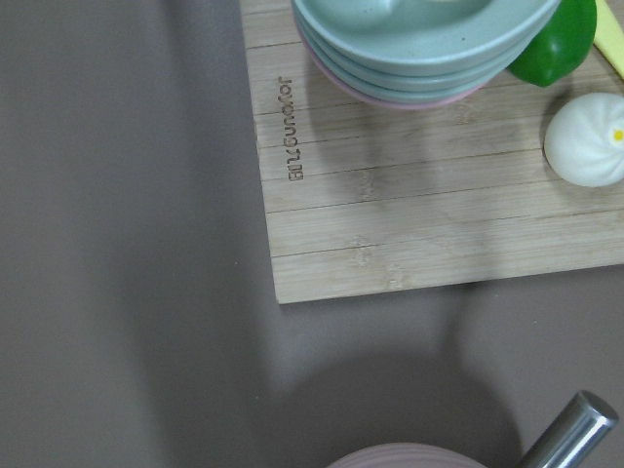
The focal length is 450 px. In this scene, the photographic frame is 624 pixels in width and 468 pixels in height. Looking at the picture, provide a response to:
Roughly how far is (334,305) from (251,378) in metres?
0.082

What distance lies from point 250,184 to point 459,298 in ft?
0.568

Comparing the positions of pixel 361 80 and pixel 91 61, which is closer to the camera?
pixel 361 80

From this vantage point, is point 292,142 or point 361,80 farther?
point 292,142

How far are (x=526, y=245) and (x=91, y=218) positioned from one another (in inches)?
12.23

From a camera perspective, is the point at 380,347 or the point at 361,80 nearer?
the point at 361,80

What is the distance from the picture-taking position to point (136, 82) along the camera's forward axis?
0.324m

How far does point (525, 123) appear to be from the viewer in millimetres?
308

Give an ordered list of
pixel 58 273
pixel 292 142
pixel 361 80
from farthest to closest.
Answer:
pixel 58 273 > pixel 292 142 > pixel 361 80

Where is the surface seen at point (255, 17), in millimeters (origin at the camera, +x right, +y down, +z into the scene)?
(-39, -147, 306)

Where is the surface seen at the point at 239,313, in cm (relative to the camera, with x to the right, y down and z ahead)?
(-5.4, 5.9, 33.0)

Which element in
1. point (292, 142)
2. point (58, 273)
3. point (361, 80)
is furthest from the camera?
point (58, 273)

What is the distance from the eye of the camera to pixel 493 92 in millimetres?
307

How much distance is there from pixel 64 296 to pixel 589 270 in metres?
0.383

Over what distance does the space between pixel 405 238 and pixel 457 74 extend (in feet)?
0.429

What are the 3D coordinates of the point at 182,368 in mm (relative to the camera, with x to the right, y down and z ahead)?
(-96, 100, 331)

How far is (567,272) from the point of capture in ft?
1.070

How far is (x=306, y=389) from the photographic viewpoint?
331 mm

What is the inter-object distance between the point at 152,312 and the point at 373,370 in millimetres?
167

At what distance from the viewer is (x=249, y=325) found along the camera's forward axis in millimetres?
330

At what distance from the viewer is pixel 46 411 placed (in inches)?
13.11

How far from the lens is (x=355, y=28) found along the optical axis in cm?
24.4

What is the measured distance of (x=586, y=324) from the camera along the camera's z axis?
12.91 inches
